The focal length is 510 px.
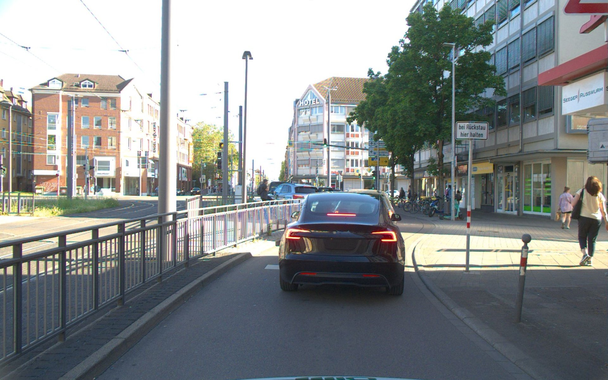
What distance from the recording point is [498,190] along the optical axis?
32806 millimetres

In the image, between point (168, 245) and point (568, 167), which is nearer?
point (168, 245)

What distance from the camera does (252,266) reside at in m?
9.78

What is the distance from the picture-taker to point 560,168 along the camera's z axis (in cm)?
2557

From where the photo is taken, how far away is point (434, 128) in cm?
2760

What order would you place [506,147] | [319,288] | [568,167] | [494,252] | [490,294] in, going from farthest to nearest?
[506,147] > [568,167] > [494,252] > [490,294] > [319,288]

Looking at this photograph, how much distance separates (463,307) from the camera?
662 cm

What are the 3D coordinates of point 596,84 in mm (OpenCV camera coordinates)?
(4731, -1613, 8415)

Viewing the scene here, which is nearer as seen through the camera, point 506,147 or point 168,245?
point 168,245

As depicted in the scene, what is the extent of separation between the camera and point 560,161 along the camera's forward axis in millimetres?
25539

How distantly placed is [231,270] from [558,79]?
6.72 metres

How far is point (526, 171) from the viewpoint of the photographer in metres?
29.3

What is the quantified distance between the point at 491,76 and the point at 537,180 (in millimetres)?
8009

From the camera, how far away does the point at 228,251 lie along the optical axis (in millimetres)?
10969

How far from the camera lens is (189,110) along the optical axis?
29593 mm

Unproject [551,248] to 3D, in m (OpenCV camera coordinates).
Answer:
(6.43, 1.54, 13.54)

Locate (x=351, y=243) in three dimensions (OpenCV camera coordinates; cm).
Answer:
(56, 72, 683)

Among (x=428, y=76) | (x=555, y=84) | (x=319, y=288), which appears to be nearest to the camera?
(x=319, y=288)

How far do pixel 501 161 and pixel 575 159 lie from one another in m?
5.10

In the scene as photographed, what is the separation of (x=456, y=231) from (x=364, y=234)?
1194 cm

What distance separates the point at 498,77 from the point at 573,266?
18.9m

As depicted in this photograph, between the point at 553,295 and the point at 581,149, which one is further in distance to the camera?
the point at 581,149

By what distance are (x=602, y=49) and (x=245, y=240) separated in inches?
319
